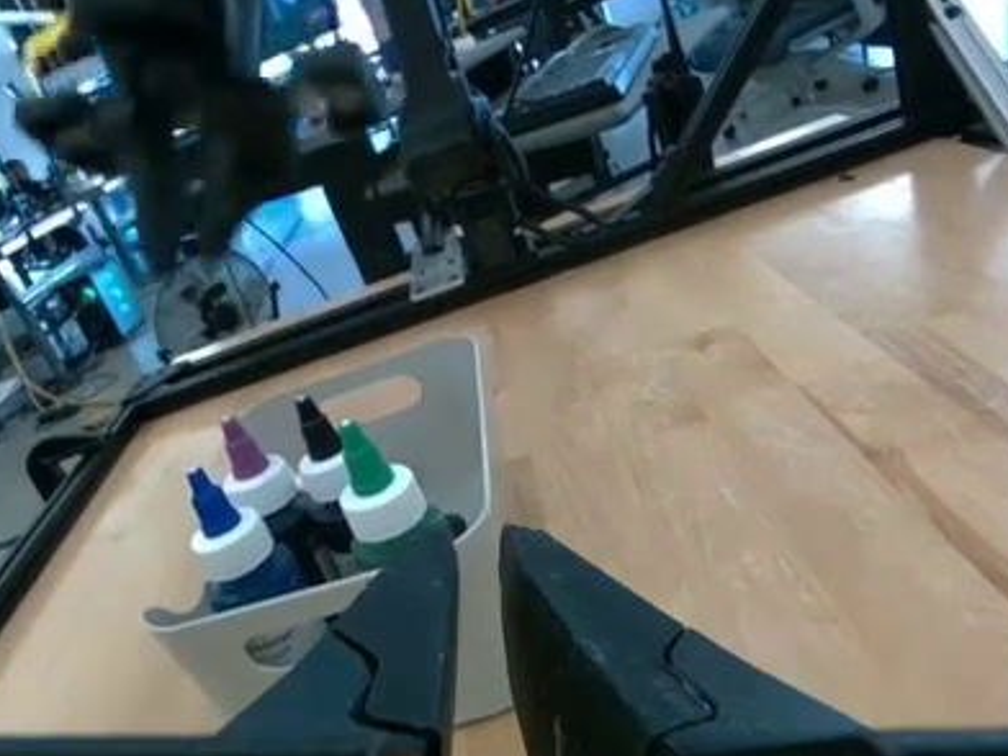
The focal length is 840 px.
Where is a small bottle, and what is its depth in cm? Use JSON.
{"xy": [394, 520], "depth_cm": 27.4}
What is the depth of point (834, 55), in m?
3.274
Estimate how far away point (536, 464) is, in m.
0.458
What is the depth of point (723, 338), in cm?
50.1
